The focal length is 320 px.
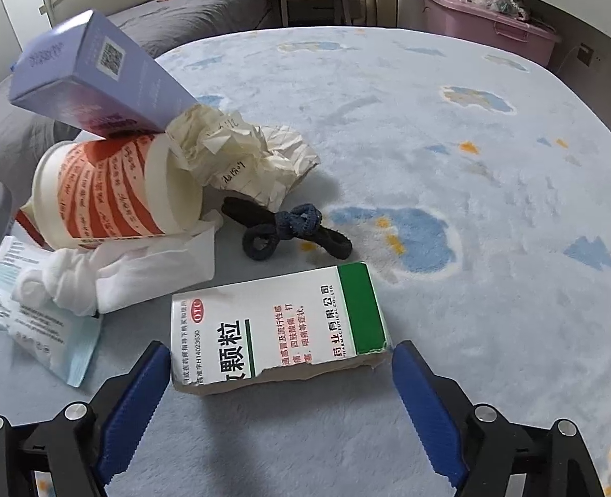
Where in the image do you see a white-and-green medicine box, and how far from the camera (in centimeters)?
(280,325), 11.1 centimeters

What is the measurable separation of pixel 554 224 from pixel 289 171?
0.584ft

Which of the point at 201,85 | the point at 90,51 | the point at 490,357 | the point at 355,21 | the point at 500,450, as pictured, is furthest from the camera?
the point at 355,21

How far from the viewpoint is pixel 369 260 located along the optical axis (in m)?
0.158

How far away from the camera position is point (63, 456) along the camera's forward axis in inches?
1.76

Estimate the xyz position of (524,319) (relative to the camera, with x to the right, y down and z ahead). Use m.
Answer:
(0.112, 0.033, 0.131)

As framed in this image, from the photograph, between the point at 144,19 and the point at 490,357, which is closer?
the point at 490,357

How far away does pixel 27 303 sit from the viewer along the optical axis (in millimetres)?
114

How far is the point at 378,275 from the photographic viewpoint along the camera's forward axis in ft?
0.500

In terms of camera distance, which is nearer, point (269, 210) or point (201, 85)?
point (269, 210)

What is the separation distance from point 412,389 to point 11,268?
21.5cm

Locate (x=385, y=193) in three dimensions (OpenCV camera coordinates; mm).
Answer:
(49, -33, 187)

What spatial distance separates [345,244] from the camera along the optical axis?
153mm

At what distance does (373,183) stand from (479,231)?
0.232ft

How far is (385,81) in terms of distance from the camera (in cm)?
28.7

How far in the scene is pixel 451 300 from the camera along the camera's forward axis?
141mm

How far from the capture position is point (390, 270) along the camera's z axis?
15.3 cm

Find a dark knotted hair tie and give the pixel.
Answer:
(290,229)

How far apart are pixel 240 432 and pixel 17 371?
0.488ft
